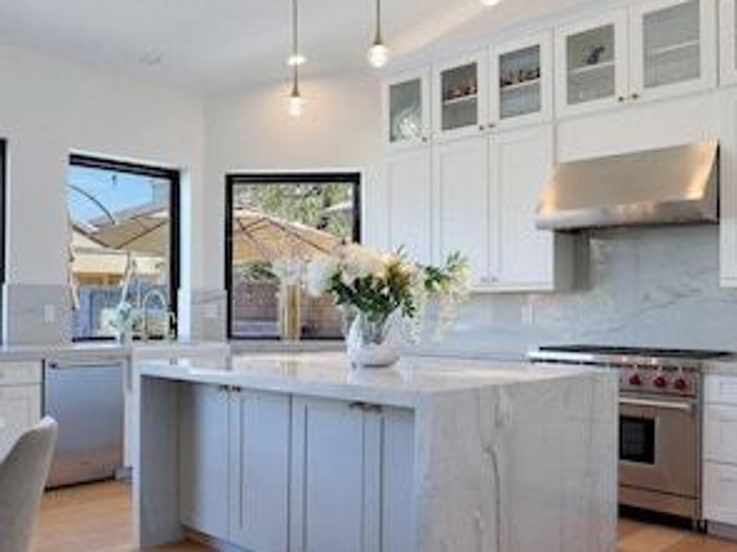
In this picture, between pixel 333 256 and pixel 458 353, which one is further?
pixel 458 353

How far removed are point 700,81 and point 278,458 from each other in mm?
2923

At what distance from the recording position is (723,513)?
12.5ft

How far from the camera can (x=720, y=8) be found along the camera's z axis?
408cm

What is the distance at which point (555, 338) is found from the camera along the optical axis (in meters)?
4.86

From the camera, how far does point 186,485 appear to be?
312 cm

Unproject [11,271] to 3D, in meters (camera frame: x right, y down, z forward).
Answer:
(-2.33, -0.04, 4.22)

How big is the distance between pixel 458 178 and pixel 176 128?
2.10m

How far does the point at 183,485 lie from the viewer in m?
3.13

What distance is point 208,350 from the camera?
183 inches

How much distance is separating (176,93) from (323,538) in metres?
3.80

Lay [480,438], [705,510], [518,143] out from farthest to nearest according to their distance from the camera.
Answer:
[518,143] > [705,510] > [480,438]

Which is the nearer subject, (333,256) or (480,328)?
(333,256)

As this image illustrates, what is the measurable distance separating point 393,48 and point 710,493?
11.4 ft

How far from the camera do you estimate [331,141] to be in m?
5.46

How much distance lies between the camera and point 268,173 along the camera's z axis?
5.43 meters

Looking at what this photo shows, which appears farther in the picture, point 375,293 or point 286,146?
point 286,146

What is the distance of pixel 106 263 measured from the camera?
490 centimetres

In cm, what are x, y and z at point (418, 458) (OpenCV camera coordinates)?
(13, 55, 216)

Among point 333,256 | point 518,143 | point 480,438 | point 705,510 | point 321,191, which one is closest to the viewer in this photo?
point 480,438

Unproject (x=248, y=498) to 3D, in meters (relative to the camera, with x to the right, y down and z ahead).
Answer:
(-0.50, 0.93, 2.85)

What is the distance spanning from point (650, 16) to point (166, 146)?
10.2 feet

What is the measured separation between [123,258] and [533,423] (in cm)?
343
